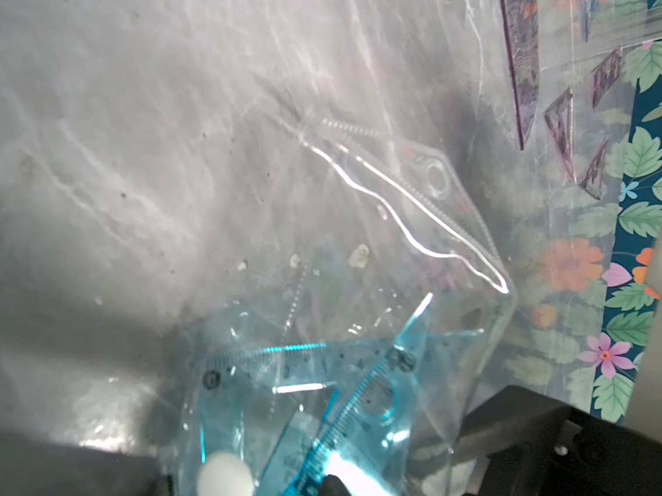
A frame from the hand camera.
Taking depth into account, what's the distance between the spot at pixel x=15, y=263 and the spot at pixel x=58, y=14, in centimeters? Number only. 4.4
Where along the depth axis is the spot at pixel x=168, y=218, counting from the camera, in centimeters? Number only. 8.3
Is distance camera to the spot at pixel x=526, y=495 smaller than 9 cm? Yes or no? no
